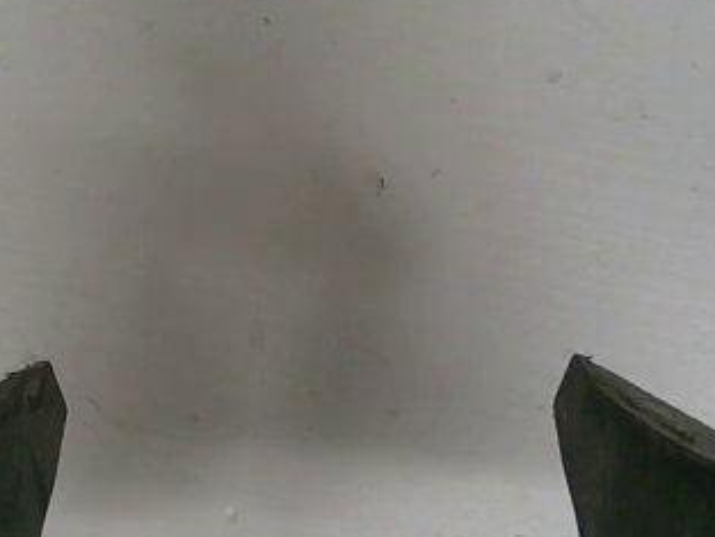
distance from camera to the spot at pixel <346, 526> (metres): 0.187
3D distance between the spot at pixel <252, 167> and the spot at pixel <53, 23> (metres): 0.054
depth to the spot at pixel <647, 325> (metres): 0.198
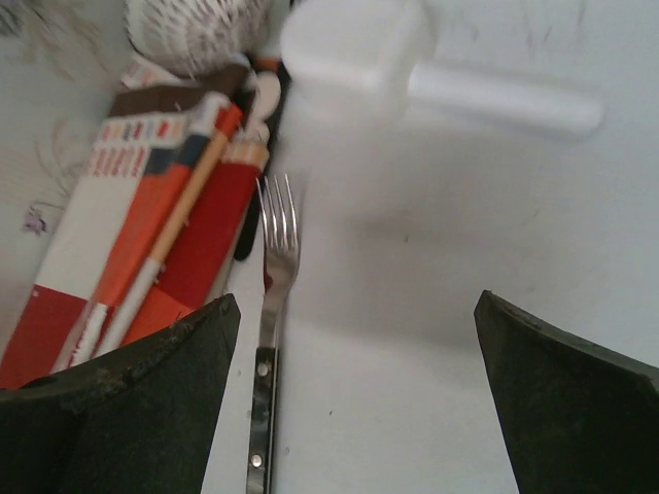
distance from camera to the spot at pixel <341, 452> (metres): 0.206
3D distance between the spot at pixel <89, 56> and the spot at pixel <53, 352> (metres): 0.237
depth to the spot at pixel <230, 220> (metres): 0.244
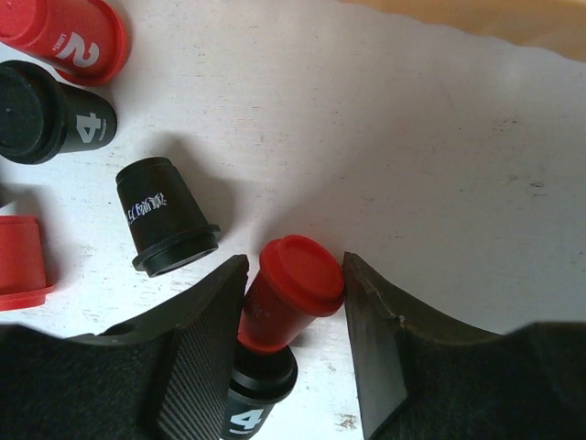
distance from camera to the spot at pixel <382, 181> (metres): 0.143
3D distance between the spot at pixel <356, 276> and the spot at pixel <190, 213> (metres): 0.069
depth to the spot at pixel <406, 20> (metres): 0.131
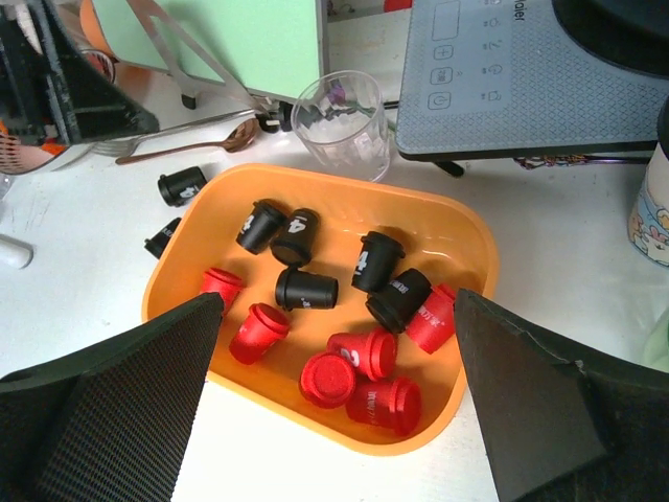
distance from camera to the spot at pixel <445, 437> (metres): 0.269
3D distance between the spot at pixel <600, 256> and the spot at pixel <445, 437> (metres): 0.165
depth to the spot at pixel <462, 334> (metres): 0.140
